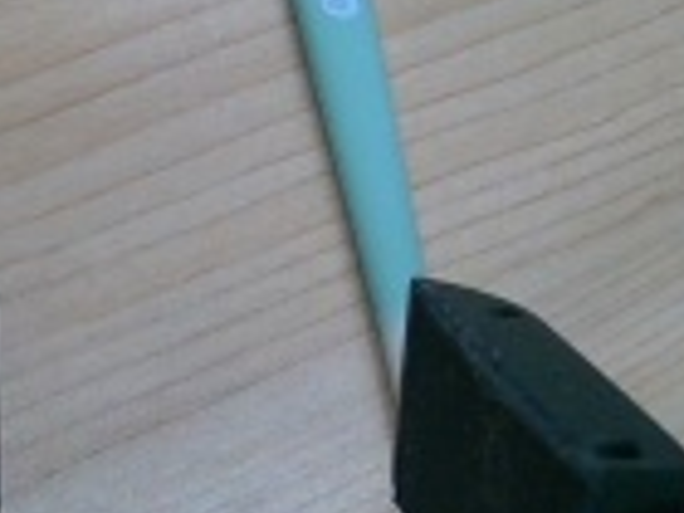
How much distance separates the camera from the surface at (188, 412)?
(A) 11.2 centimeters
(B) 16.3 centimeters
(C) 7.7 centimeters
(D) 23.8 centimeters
B
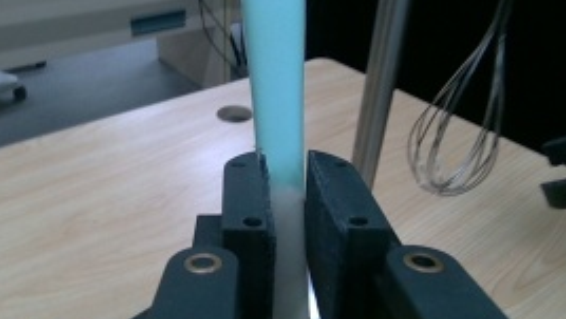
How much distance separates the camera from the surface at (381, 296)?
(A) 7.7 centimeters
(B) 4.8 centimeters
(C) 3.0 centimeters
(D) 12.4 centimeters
A
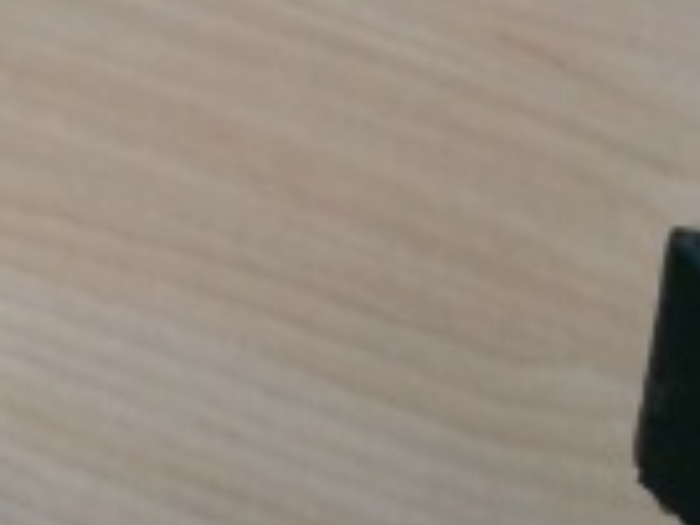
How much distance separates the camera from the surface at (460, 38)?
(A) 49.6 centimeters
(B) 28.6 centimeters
B
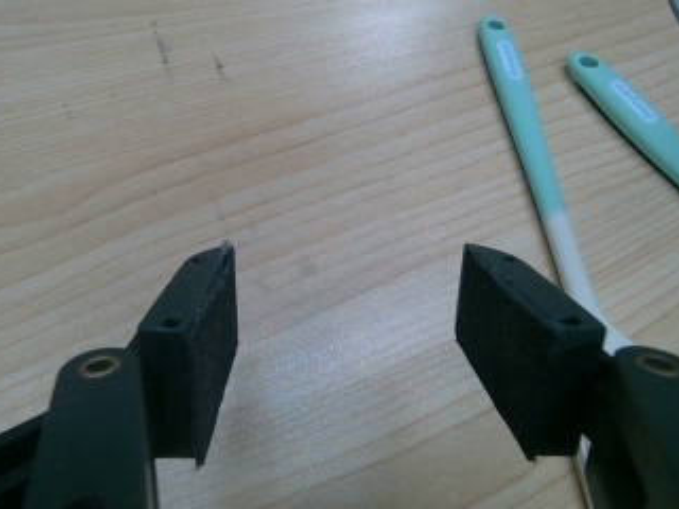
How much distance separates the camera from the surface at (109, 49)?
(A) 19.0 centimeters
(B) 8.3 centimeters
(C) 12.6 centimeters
A
